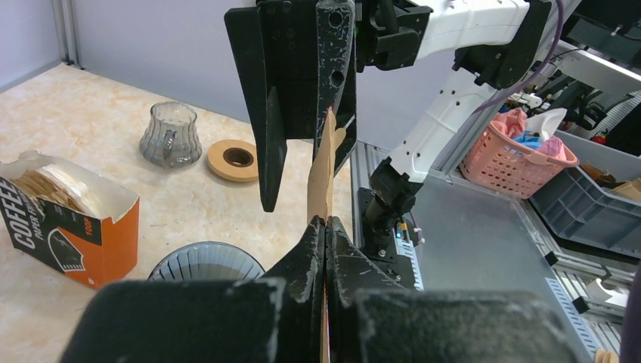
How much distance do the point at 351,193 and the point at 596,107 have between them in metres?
4.749

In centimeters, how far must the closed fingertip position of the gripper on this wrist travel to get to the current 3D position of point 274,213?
47.7

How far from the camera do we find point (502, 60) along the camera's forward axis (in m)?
0.445

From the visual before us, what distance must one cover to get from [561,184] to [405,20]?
909mm

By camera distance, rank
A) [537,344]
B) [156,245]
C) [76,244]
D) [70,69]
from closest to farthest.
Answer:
[537,344] → [76,244] → [156,245] → [70,69]

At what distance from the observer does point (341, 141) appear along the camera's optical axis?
0.234 m

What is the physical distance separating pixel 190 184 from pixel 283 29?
0.462 m

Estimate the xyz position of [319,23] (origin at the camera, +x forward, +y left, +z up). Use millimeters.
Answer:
(188, 4, 92)

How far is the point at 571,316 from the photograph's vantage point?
676 millimetres

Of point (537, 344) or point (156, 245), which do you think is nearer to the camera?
point (537, 344)

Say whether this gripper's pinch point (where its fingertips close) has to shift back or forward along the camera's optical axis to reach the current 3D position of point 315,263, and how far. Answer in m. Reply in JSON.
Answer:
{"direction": "back", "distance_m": 0.058}

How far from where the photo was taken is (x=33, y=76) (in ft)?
2.238

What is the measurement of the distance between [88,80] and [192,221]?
1.518ft

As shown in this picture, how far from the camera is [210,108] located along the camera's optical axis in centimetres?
86.8

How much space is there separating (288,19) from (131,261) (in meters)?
0.388

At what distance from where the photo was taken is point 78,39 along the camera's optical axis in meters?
0.769

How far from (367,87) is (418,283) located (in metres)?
0.486

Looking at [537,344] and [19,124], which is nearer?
[537,344]

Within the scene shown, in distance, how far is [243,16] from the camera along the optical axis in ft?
0.630

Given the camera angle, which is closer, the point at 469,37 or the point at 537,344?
the point at 537,344

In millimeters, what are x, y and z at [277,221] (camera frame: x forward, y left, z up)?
(601, 90, -74)

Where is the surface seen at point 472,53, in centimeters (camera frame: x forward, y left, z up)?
(47.4, -21.5, 18.7)

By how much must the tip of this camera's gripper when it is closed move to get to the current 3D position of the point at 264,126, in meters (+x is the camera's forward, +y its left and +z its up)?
(0.054, 0.038, 0.053)

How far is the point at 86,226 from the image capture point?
1.126ft

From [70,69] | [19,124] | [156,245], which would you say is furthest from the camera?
[70,69]

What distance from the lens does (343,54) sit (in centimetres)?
19.3

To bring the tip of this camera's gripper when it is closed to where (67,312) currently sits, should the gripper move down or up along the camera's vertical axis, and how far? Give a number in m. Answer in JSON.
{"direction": "down", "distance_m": 0.135}
